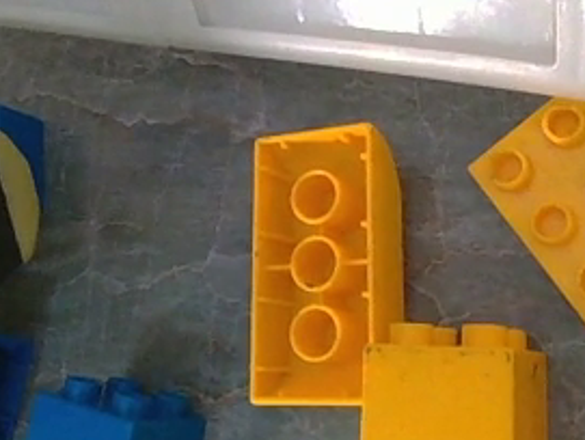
From the look of it, the yellow bricks at pixel (324, 266) are 20 cm from the camera.
Of pixel (307, 356) and pixel (65, 42), the more distant from the viewpoint is pixel (65, 42).
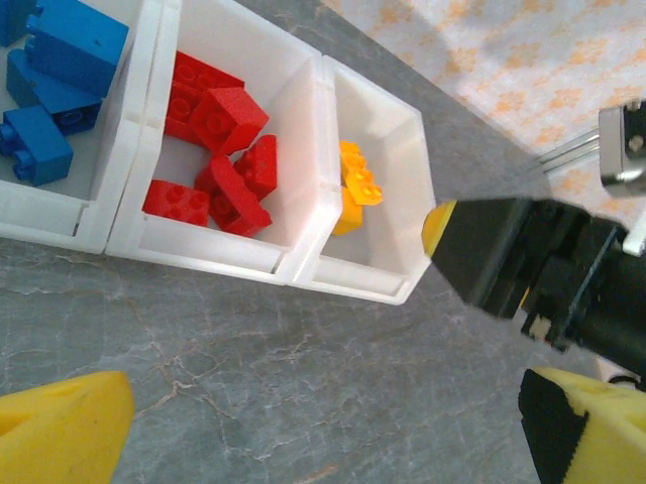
From the look of it, the bins at pixel (348, 287) are 31 cm from the camera.
Of pixel (536, 266) and pixel (312, 356), the more distant from the viewpoint is pixel (312, 356).
